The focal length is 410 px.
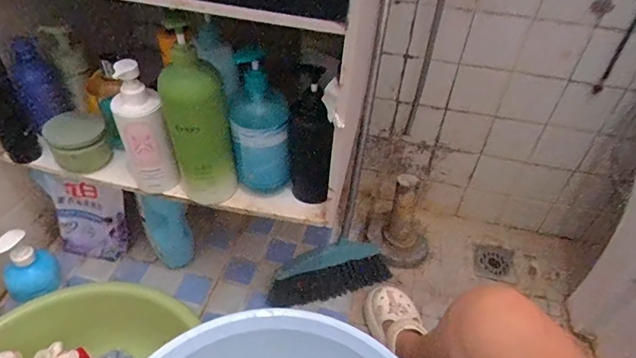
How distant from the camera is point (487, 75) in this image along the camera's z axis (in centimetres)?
95.1

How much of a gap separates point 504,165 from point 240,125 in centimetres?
77.4

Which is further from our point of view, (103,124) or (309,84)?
(103,124)

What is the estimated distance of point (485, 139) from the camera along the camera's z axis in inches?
39.36

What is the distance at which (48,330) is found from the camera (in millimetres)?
715

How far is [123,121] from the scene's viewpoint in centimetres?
55.3

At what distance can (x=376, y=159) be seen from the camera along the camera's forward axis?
1.109 metres

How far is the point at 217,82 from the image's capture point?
0.530m

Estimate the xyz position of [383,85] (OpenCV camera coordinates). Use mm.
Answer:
(151, -213, 943)

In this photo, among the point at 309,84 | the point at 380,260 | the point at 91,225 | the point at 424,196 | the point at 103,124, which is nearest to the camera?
the point at 309,84

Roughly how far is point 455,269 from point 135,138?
32.07 inches

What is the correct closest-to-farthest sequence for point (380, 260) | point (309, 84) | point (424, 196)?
point (309, 84) < point (380, 260) < point (424, 196)

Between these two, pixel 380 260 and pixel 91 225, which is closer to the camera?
pixel 91 225

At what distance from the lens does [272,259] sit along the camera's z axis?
1.010 meters

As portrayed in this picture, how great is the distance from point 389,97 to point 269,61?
496mm

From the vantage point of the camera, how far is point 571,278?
3.420 ft

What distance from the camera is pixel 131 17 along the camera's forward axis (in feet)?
2.032

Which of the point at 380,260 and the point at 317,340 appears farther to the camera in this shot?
the point at 380,260

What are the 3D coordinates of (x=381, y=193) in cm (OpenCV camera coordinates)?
(18.2, 4.3, 118.1)

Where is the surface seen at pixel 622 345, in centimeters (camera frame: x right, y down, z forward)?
(60.2, 32.9, 81.4)

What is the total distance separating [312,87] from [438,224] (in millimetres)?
804

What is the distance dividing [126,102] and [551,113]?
886 mm

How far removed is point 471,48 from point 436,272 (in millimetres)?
530
